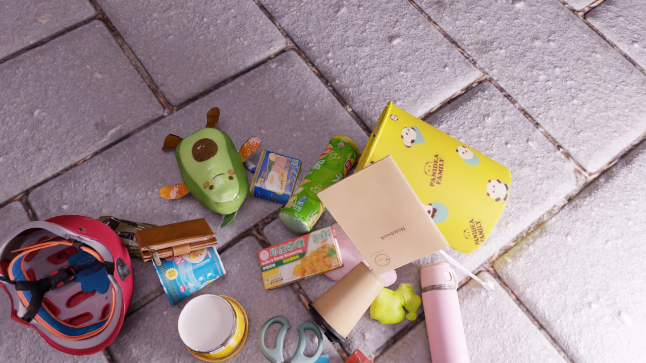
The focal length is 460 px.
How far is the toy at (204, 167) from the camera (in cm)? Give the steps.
Opposite edges: (216, 107), (169, 199)
Real span parallel to the image plane ≈ 21.0 cm
Apparent span = √((216 - 169)² + (199 - 107)²) = 103 px
Distance = focal length · real span / apparent span = 460 · 21.0 / 103 = 93.8 cm
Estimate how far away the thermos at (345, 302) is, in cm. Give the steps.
Opposite edges: (321, 326), (380, 280)
Real span parallel to the image plane ≈ 13.6 cm
Apparent span = √((380 - 321)² + (326 - 280)²) = 75 px
Distance = focal length · real span / apparent span = 460 · 13.6 / 75 = 83.4 cm
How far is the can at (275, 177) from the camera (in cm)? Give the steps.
Opposite edges: (283, 154), (270, 201)
Real span parallel to the image plane ≈ 9.9 cm
Apparent span = √((283 - 270)² + (201 - 154)²) = 49 px
Distance = focal length · real span / apparent span = 460 · 9.9 / 49 = 92.9 cm
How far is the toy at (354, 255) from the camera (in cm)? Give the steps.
Opposite edges: (331, 225), (396, 278)
Real span parallel to the image plane ≈ 16.3 cm
Apparent span = √((396 - 331)² + (278 - 225)²) = 84 px
Distance = focal length · real span / apparent span = 460 · 16.3 / 84 = 89.3 cm
